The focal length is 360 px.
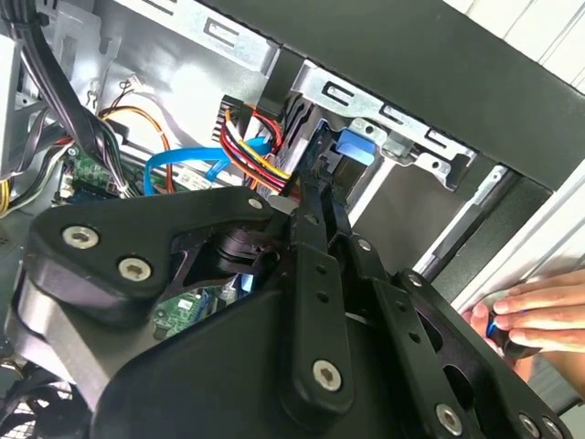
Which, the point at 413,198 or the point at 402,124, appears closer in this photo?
the point at 402,124

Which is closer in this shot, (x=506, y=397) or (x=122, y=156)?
(x=506, y=397)

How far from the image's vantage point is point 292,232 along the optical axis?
4.37 inches

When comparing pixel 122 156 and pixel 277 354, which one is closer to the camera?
pixel 277 354

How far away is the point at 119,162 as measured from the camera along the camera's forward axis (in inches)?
9.37

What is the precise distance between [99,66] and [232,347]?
9.02 inches

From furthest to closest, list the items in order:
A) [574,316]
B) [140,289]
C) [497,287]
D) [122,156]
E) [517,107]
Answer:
[497,287] > [574,316] > [122,156] > [517,107] > [140,289]

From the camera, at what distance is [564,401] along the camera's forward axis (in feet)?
6.574

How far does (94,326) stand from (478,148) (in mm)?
146

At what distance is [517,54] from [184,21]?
0.388 ft

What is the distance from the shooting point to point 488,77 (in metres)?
0.132

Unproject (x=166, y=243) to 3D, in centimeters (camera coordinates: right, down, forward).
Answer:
(-2.7, 0.6, 8.0)

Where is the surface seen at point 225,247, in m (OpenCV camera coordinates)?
(-0.020, 0.009, 0.112)

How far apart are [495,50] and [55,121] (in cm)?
27.3

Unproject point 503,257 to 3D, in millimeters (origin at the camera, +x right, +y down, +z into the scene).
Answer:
(232, 43, 393)

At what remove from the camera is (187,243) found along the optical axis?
9.1cm

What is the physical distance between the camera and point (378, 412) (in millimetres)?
69

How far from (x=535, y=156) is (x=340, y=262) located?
96 millimetres

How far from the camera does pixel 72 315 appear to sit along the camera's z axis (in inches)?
2.62

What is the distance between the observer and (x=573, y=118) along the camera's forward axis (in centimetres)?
14.0

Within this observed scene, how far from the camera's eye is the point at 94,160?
232mm

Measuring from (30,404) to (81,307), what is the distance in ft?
1.237

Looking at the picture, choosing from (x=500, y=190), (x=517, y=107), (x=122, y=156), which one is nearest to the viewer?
(x=517, y=107)
